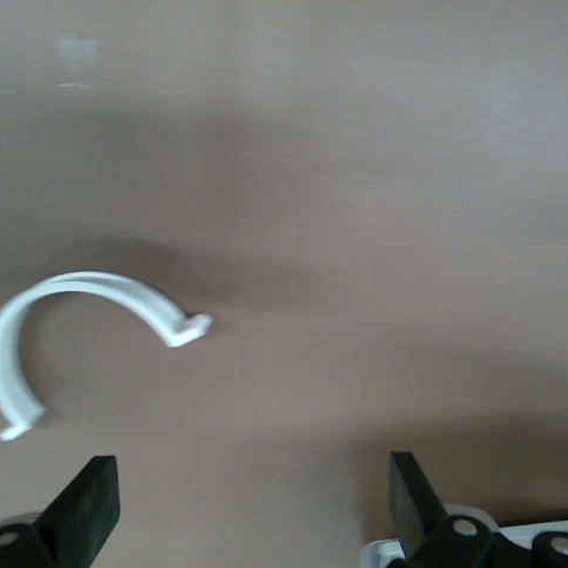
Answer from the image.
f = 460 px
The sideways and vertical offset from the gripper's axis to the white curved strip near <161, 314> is 8 centimeters to the left and 3 centimeters up.
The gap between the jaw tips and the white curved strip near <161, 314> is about 20 centimeters.
